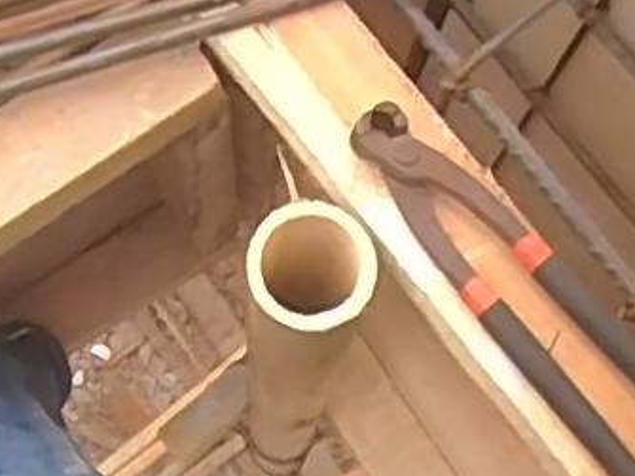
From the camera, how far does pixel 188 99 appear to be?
0.535m

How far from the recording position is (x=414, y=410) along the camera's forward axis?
96.1cm

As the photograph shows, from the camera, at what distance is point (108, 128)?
529mm

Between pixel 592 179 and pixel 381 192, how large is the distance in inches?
13.42

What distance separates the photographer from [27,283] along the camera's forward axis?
2.568ft

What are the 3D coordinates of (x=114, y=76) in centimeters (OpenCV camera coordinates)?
(-10.0, -7.9, 53.2)

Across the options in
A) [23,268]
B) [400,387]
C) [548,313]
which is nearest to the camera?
[548,313]

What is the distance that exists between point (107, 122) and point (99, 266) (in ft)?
0.938

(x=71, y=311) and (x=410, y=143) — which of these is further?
(x=71, y=311)

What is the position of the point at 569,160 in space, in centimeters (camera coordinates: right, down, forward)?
(18.3, -5.7, 82.2)

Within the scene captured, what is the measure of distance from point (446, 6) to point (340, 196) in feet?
1.173

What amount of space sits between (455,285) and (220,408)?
1.931 feet

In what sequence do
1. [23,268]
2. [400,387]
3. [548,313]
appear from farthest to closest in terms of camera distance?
[400,387] → [23,268] → [548,313]

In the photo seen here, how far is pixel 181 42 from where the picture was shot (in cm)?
52.7

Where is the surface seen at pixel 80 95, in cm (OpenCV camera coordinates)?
(-11.6, -7.0, 53.0)

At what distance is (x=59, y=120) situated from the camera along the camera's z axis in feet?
1.732

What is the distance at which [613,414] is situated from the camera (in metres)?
0.496

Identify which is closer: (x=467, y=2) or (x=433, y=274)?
(x=433, y=274)

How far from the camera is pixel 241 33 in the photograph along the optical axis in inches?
20.99

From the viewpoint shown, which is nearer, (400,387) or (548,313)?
(548,313)

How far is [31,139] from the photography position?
523mm

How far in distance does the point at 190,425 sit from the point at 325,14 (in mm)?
607

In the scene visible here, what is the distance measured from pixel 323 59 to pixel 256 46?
0.033 metres
